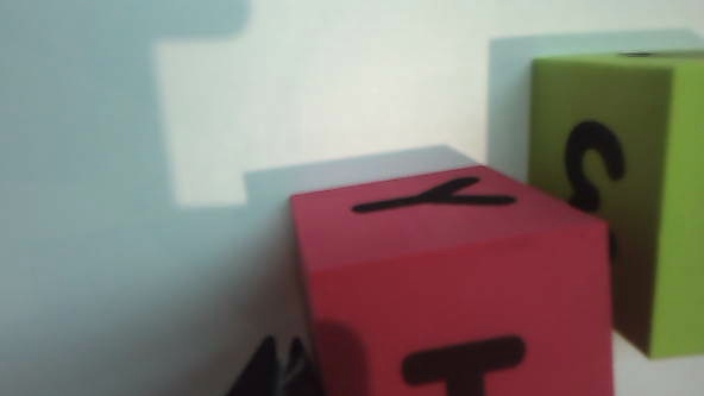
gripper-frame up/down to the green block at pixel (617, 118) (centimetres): 3.3 up
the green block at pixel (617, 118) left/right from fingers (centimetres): 6.3 to the right
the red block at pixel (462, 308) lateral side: right
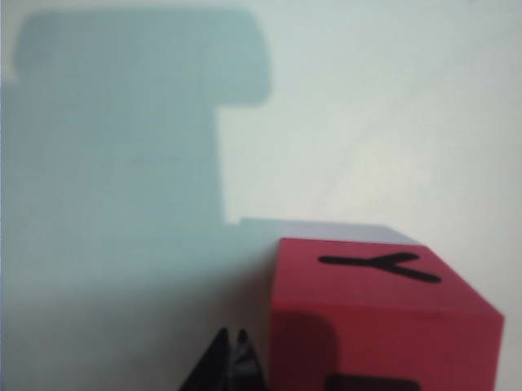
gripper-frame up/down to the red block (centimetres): 1.5 up
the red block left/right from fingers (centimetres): 3.3 to the right
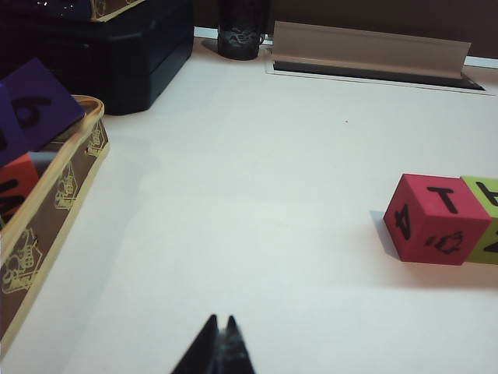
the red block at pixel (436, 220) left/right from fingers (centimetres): 13.8 to the right
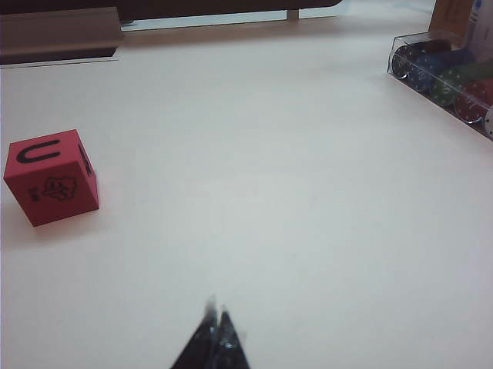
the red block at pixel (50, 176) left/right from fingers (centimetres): 14.3 to the left
